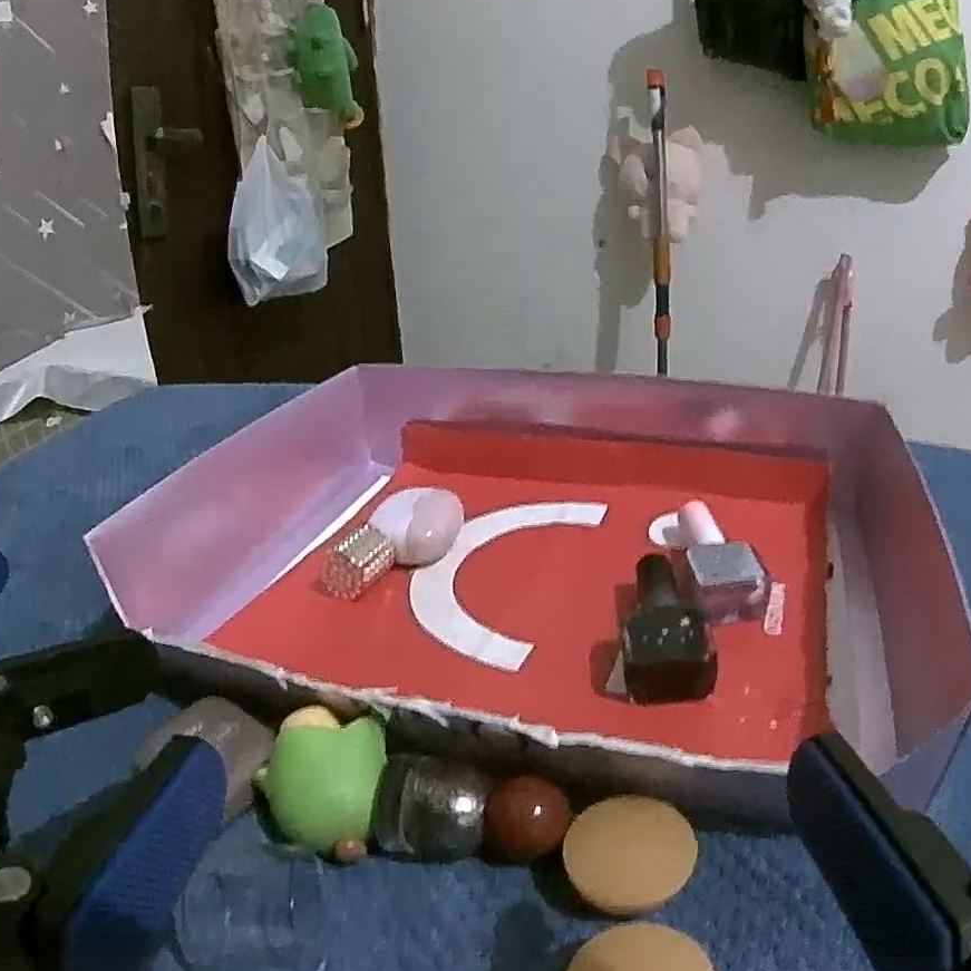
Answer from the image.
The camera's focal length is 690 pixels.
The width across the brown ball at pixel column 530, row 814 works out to 2.5 cm.
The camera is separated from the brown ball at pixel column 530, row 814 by 18.6 cm.
